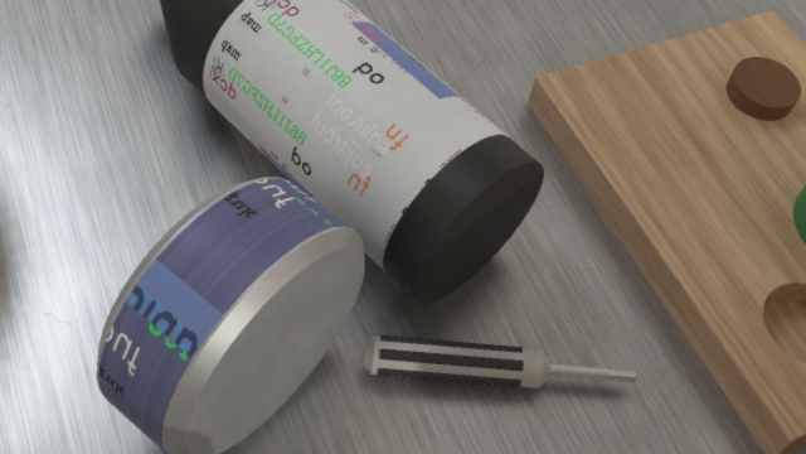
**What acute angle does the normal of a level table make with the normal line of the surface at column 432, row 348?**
approximately 8°

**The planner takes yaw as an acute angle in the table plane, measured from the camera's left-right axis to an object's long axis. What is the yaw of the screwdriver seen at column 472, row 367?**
approximately 2°

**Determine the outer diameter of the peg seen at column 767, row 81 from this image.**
approximately 3 centimeters

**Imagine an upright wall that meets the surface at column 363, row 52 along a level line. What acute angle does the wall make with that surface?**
approximately 84°

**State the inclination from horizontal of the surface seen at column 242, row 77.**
approximately 61°

